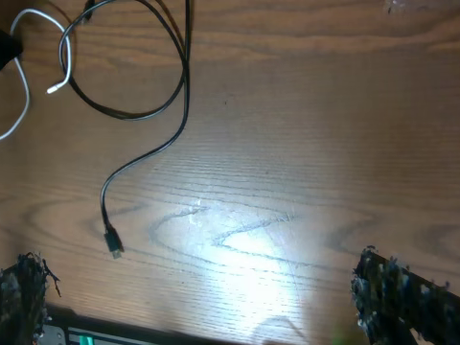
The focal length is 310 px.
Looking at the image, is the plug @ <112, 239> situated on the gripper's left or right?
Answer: left
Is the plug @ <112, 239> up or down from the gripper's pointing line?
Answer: down
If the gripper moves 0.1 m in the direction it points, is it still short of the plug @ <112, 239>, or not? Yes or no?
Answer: yes
